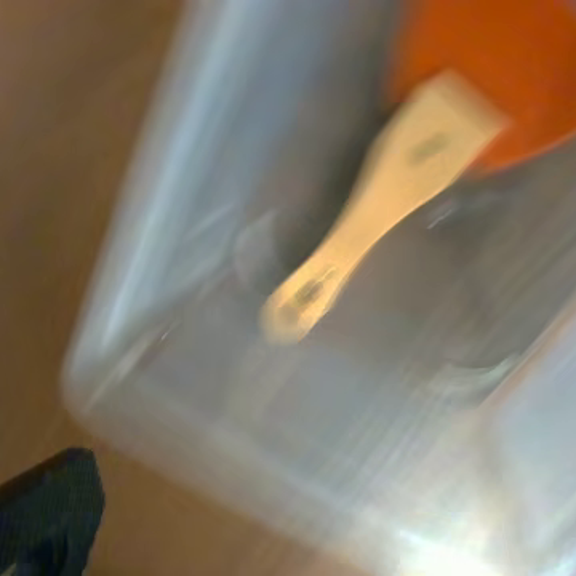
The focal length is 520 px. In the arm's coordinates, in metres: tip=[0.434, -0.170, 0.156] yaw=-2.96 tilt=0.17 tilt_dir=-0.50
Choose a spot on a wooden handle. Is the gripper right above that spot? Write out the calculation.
Wooden handle: at (392, 176)
Spot straight below the gripper: (396, 244)
Offset right in the picture ~ -0.002 m
Offset up in the picture ~ 0.034 m
Picture right, in the arm's axes = (cos(yaw), sin(yaw)) = (cos(-2.96), sin(-2.96)) = (-0.984, -0.181)
Picture up, in the arm's axes = (-sin(yaw), cos(yaw)) = (0.181, -0.984)
Move = offset right * picture right + offset up * picture up = -0.002 * (-0.984, -0.181) + 0.034 * (0.181, -0.984) = (0.008, -0.033) m
New position = tip + move = (0.434, -0.170) + (0.008, -0.033) = (0.442, -0.203) m
Length of the move = sqrt(0.008**2 + (-0.033)**2) = 0.034 m
Lined up (within 0.02 m)? 0.034 >= 0.02, so no
